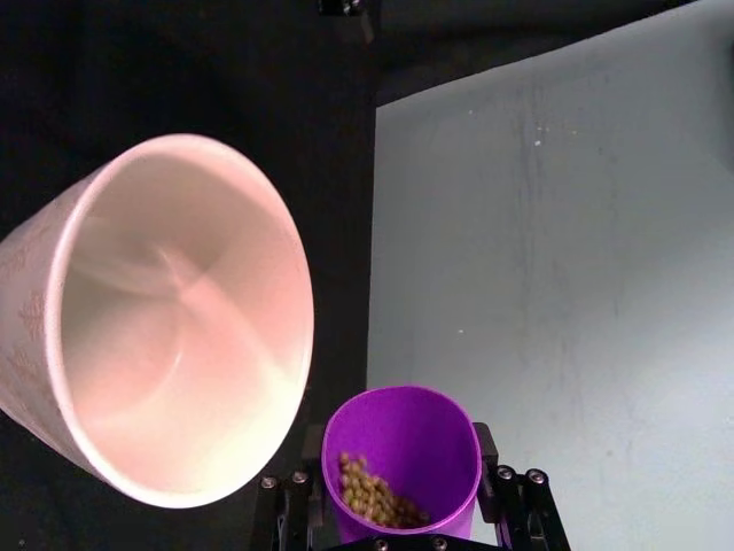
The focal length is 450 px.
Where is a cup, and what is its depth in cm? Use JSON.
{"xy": [156, 301], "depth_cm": 22.8}
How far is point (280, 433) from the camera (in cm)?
19.7
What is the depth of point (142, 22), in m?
0.251
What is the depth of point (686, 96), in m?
0.697
